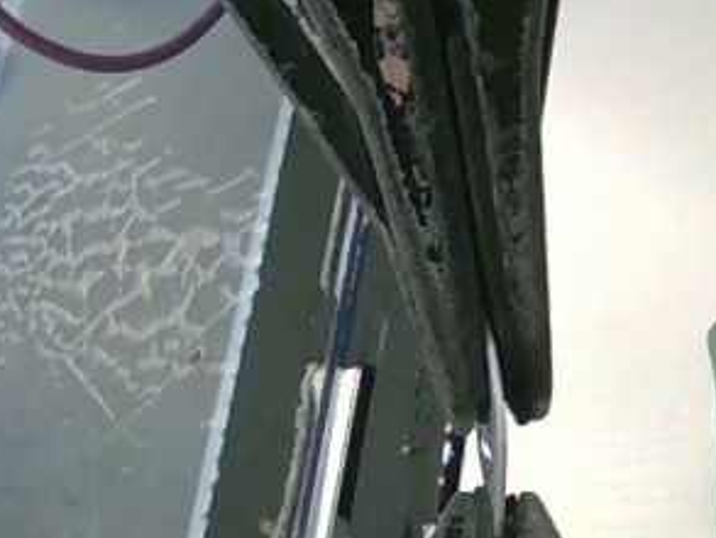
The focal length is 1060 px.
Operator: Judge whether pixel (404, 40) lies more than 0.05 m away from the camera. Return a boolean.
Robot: true
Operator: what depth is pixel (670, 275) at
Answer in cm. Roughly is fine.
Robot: 28
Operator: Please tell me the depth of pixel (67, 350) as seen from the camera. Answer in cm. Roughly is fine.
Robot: 53
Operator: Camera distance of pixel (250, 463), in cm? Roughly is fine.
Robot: 38
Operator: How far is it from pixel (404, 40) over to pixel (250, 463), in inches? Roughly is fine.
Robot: 11
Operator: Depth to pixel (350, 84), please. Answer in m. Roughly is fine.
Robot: 0.11
